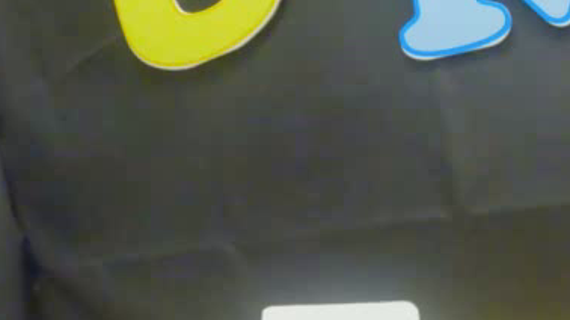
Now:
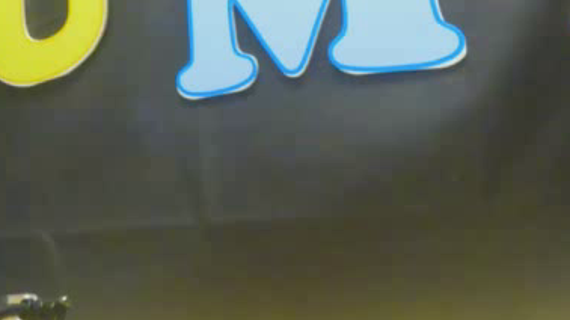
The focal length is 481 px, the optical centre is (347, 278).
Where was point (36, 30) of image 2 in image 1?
[190, 3]
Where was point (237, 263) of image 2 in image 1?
[510, 268]
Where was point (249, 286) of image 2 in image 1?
[525, 297]
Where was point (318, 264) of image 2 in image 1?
out of view
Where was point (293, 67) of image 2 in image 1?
[559, 14]
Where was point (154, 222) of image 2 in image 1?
[392, 221]
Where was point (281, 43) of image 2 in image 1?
out of view
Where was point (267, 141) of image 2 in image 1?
[543, 107]
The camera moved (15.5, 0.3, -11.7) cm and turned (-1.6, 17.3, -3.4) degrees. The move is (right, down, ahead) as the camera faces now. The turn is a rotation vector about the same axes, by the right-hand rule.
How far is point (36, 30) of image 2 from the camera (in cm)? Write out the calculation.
In image 1: (190, 3)
Lens distortion: too large to triangulate
Estimated depth ~ 49.0 cm
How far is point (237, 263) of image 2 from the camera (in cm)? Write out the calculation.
In image 1: (510, 268)
Lens distortion: too large to triangulate
Estimated depth ~ 58.5 cm
